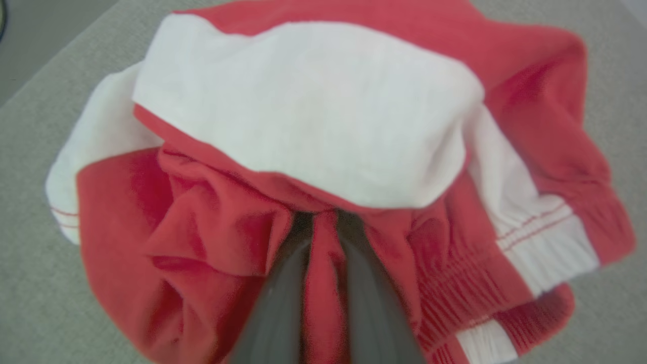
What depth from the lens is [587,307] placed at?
123 millimetres

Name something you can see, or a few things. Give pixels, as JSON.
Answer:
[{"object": "white panel", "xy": [304, 111]}]
